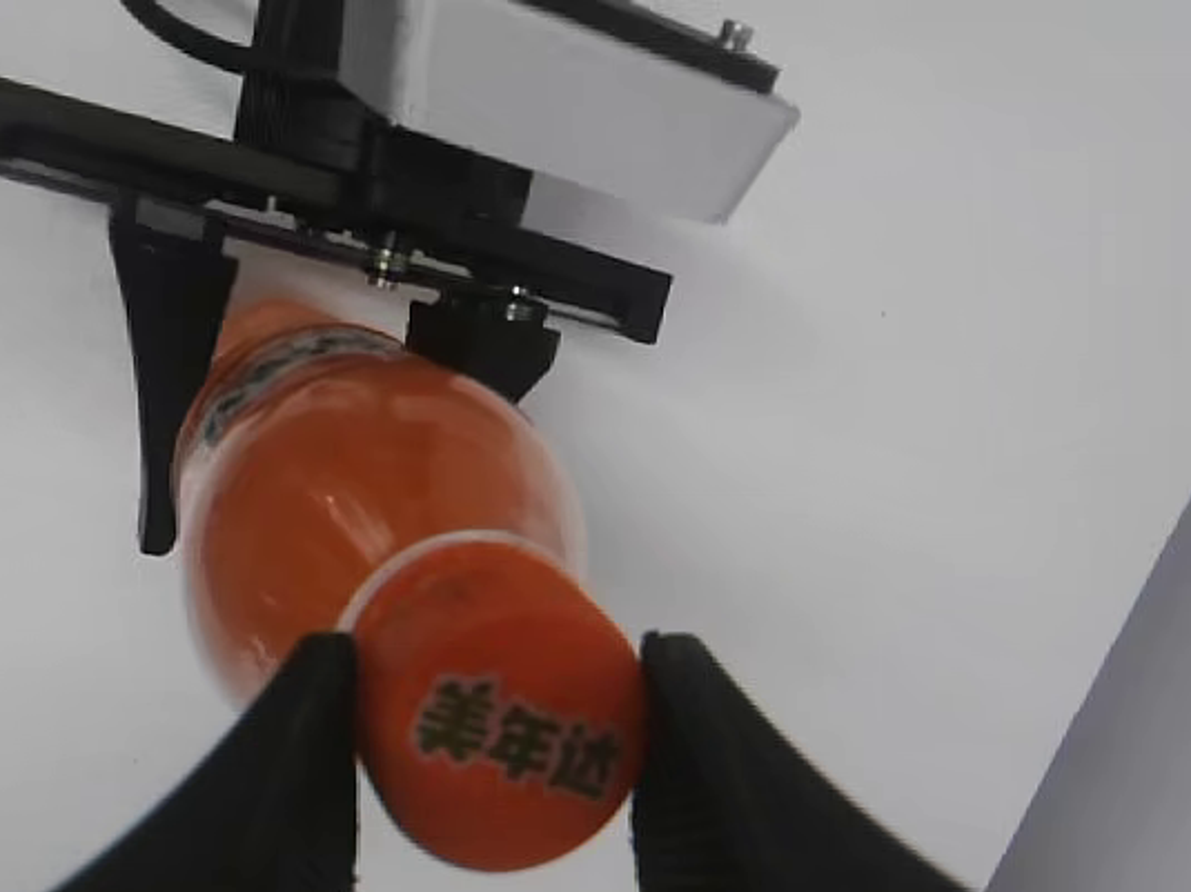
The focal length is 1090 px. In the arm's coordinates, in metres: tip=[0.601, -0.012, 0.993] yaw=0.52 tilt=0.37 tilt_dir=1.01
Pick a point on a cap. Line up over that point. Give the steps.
Cap: pixel (497, 746)
Where the gripper would land: (502, 721)
Error right in the picture ≈ -0.006 m
Error up in the picture ≈ 0.006 m, after correcting for the viewing angle (in raw pixels, the point is below the landing spot)
Picture right, in the arm's axes = (cos(yaw), sin(yaw)) = (cos(0.52), sin(0.52)) = (0.868, 0.497)
Picture up, in the arm's axes = (-sin(yaw), cos(yaw)) = (-0.497, 0.868)
Move = error right × picture right + error up × picture up = -0.006 × (0.868, 0.497) + 0.006 × (-0.497, 0.868) = (-0.008, 0.002) m
Target = tip + move = (0.601, -0.012) + (-0.008, 0.002) = (0.593, -0.010) m
Distance to move = √((-0.008)² + 0.002²) = 0.008 m
Lined up already (within 0.02 m)? 0.008 < 0.02, so yes
